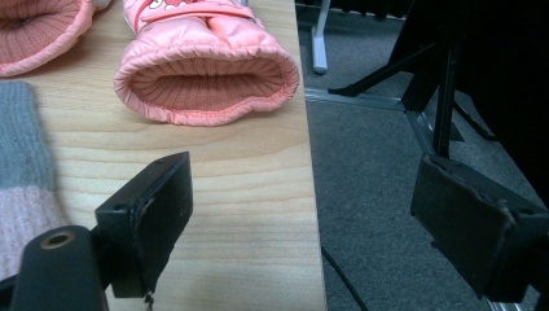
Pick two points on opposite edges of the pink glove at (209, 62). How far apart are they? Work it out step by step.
Real span ≈ 8.9 cm
Endpoints: (121, 62), (294, 62)
Span in pixels = 294 − 121 = 173 px
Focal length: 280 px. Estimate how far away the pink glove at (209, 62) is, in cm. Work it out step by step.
Depth = focal length × real span / span in pixels = 280 × 8.9 / 173 = 14.4 cm
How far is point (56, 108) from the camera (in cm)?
16.9
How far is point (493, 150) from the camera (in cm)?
114.0
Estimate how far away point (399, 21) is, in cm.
202.2
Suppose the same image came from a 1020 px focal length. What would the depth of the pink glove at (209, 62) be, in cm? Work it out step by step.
Depth = focal length × real span / span in pixels = 1020 × 8.9 / 173 = 52.5 cm
